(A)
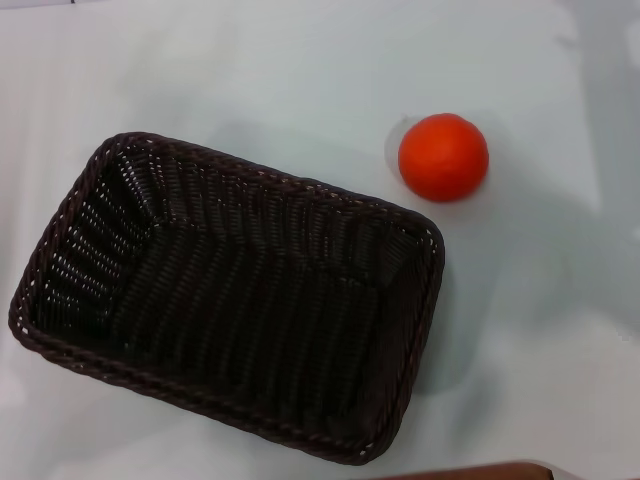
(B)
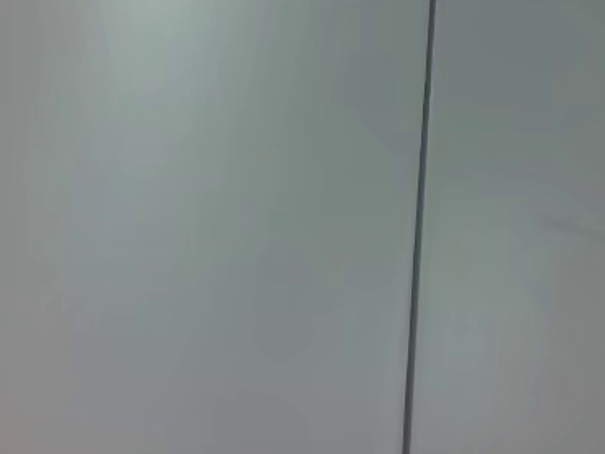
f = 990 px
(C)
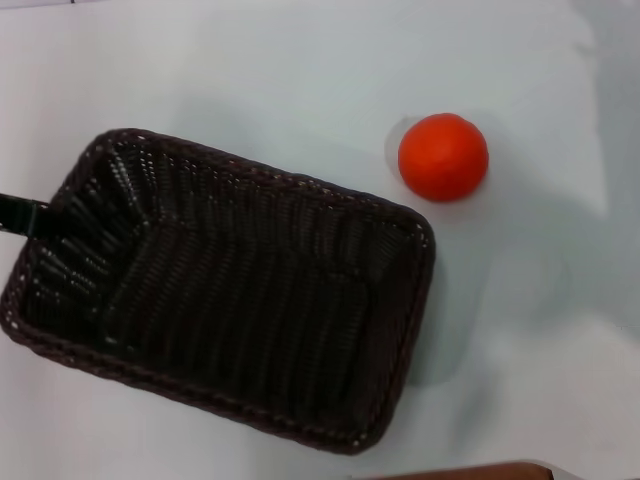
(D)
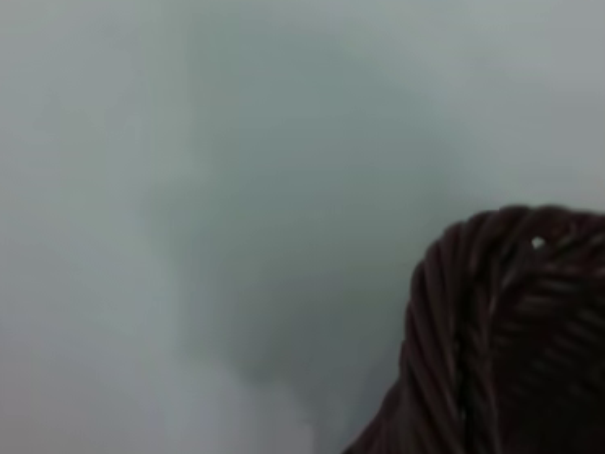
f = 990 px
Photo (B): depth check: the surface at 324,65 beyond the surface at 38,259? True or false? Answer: true
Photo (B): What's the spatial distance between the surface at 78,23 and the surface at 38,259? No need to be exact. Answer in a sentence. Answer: I'd say 19 centimeters.
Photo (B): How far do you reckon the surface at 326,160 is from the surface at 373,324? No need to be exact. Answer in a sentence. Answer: That's roughly 12 centimeters.
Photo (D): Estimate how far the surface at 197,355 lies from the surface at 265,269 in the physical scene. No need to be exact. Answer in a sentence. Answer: I get 4 centimeters.
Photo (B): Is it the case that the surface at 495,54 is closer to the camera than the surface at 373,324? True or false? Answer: false
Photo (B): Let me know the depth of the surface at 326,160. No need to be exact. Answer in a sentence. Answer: It's about 64 centimeters away.
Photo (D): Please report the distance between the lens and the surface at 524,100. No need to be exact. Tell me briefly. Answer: About 37 centimeters.
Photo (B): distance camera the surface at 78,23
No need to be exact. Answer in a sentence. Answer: Its depth is about 65 centimeters.
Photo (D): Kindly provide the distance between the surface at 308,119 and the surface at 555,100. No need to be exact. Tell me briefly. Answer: Best guess: 10 centimeters.
